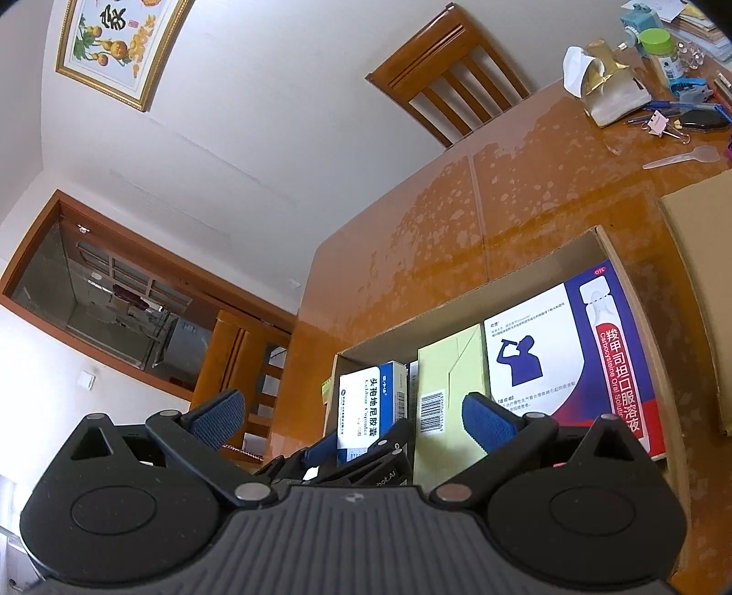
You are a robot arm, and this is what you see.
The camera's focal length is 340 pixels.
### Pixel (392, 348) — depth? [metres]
About 0.329 m

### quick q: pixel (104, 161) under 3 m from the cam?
Yes

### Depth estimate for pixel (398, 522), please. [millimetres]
About 46 mm

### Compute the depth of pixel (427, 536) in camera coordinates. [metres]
About 0.042 m

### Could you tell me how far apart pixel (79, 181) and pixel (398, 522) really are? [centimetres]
About 228.9 cm

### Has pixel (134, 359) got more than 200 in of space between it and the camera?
No

